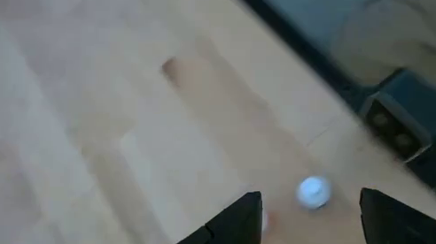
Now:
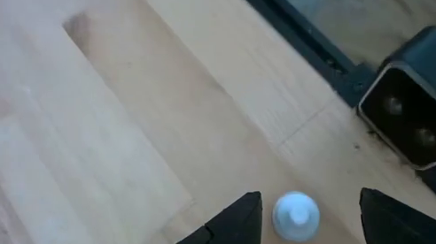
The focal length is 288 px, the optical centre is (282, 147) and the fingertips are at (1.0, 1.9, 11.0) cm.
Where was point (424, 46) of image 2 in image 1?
[393, 84]
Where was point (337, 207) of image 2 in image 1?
[345, 187]
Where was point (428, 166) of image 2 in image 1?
[409, 159]
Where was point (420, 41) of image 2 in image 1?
[391, 81]
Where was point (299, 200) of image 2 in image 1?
[317, 181]
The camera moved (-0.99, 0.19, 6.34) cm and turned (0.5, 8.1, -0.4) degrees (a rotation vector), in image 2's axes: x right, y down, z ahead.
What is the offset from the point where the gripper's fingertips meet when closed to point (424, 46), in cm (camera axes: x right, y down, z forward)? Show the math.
Same point in image 1: (393, 84)
Lens distortion: small
Without the rotation = (393, 84) rotated by (-0.5, -8.1, 0.4) degrees = (349, 90)
Shift in x = 349 - 424 = -75 px
Pixels from centre = 349 - 282 = 67 px
Depth = (focal length · move right - pixels from centre · move ahead) / shift = (288 · (-0.99) - 67 · 6.34) / (-75) = (-285.12 - 424.78) / (-75) = -709.9 / (-75) = 9.5 cm
Right of the camera = (x - centre x) · depth / focal length = (424 - 282) · 9.5 / 288 = 4.7 cm
Down from the camera = (y - centre y) · depth / focal length = (46 - 147) · 9.5 / 288 = -3.3 cm
From the fingertips = (right, down, depth) - fingertips = (4.7, -3.3, 9.5) - (1.0, 1.9, 11.0) = (3.7, -5.2, -1.5) cm
Between the fingers? no
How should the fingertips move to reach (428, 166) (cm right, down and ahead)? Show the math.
Same point in image 1: (409, 159)
Lens distortion: small
Without the rotation = (409, 159) rotated by (-0.5, -8.1, 0.4) degrees = (363, 162)
Shift in x = 363 - 428 = -65 px
Pixels from centre = 363 - 282 = 81 px
Depth = (focal length · move right - pixels from centre · move ahead) / shift = (288 · (-0.99) - 81 · 6.34) / (-65) = (-285.12 - 513.54) / (-65) = -798.66 / (-65) = 12.3 cm
Right of the camera = (x - centre x) · depth / focal length = (428 - 282) · 12.3 / 288 = 6.2 cm
Down from the camera = (y - centre y) · depth / focal length = (166 - 147) · 12.3 / 288 = 0.8 cm
From the fingertips = (right, down, depth) - fingertips = (6.2, 0.8, 12.3) - (1.0, 1.9, 11.0) = (5.2, -1.1, 1.3) cm
Between the fingers? no
